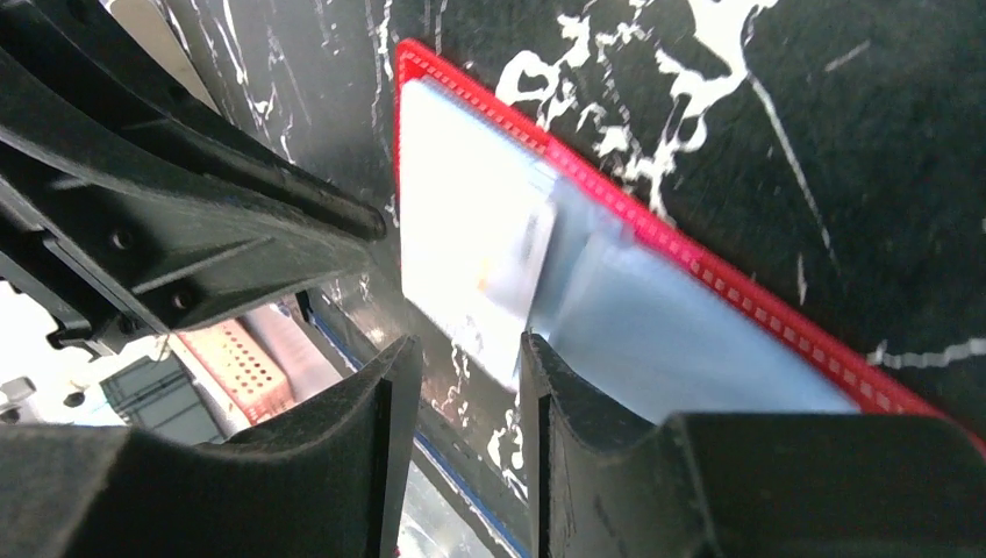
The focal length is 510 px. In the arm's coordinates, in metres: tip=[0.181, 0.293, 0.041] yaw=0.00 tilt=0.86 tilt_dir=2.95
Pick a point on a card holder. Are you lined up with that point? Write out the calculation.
Card holder: at (662, 324)
Where the gripper would land, going straight down: (508, 317)
Gap right in the picture ≈ 0.047 m
Gap up in the picture ≈ 0.032 m
Picture right, in the arm's axes = (cos(yaw), sin(yaw)) = (cos(0.00), sin(0.00)) = (1.000, 0.000)
Picture up, in the arm's axes = (-sin(yaw), cos(yaw)) = (0.000, 1.000)
Move = gap right × picture right + gap up × picture up = 0.047 × (1.000, 0.000) + 0.032 × (0.000, 1.000) = (0.047, 0.032) m
Target = tip + move = (0.181, 0.293) + (0.047, 0.032) = (0.228, 0.325) m
Length of the move = √(0.047² + 0.032²) = 0.057 m
Lined up (within 0.02 m)? 0.057 ≥ 0.02, so no
